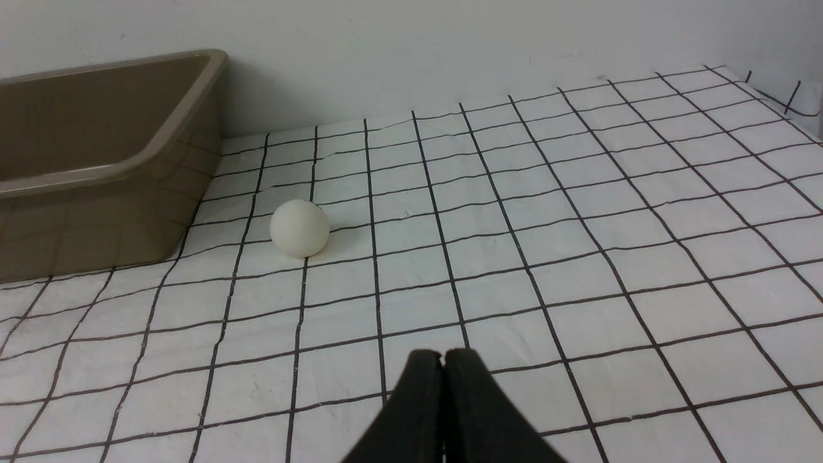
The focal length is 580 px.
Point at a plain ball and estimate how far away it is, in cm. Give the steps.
Position in the image: (299, 228)
Edges: (278, 206), (321, 249)
Size in the image = √((321 − 278)² + (249 − 206)²) = 61 px
Physical size ≈ 4.2 cm
Distance = focal length × physical size / size in the image = 580 × 4.2 / 61 = 39.9 cm
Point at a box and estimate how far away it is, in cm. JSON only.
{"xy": [96, 212], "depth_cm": 38.9}
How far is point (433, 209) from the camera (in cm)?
44.3
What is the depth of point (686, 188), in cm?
42.2
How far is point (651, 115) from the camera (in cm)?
51.7
